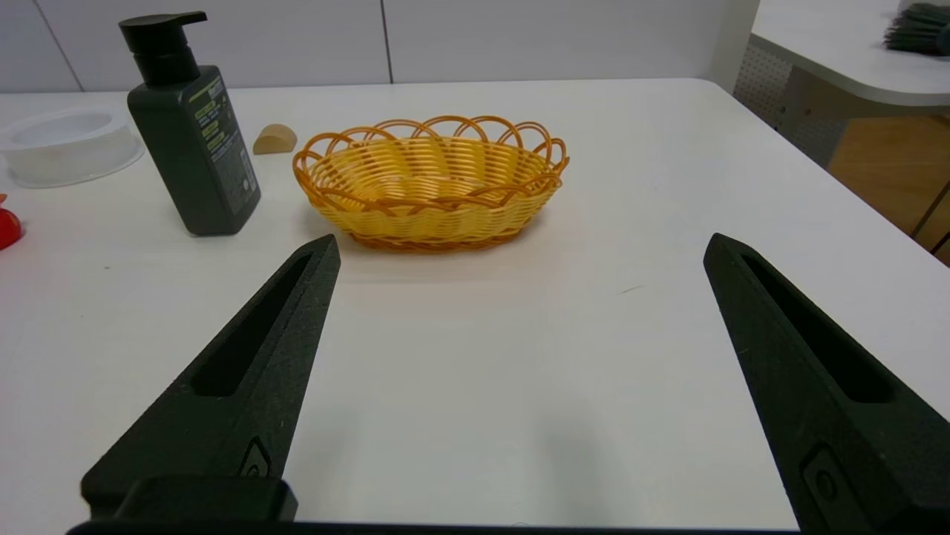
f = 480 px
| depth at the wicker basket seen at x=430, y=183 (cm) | 35.6 |
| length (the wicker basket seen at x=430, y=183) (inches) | 6.2 |
